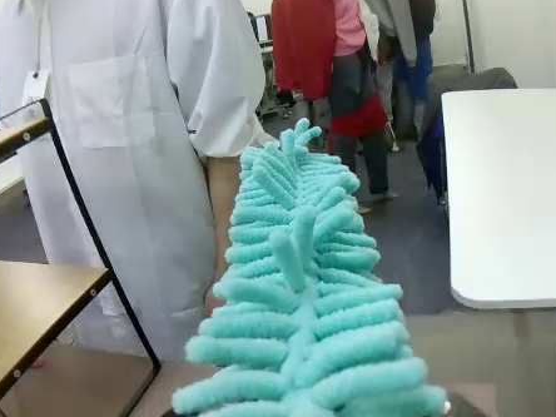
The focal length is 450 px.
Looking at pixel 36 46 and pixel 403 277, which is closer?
pixel 36 46

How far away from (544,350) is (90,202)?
151.4 centimetres

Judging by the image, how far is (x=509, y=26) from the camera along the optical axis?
294.5 cm

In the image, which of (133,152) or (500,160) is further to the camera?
(500,160)

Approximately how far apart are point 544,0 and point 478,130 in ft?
8.582

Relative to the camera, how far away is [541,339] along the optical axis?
1412 mm

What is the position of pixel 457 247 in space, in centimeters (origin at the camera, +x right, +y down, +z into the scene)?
(27.3, 5.8, 64.8)

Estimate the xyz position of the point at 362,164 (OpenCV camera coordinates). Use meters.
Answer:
(0.558, -0.293, 2.951)

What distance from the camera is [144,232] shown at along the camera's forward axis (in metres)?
0.680

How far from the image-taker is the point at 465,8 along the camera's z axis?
302.4 centimetres

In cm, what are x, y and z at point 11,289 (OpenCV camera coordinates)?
(-33.1, 9.7, 48.7)

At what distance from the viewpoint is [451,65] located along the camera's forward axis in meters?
4.515

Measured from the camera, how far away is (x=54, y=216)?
2.380 ft

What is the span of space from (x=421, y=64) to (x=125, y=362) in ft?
10.056

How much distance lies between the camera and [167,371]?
1.795 ft

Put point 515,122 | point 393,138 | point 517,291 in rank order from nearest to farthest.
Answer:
point 517,291 < point 515,122 < point 393,138

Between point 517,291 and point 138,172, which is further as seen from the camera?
point 138,172

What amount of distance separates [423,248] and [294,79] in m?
1.069

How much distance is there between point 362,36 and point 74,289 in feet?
6.692

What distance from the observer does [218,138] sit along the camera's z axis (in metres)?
0.643

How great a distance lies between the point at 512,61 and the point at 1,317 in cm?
361.4

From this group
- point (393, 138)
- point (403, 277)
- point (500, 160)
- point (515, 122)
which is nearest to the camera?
point (500, 160)

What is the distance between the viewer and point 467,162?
92.2 centimetres
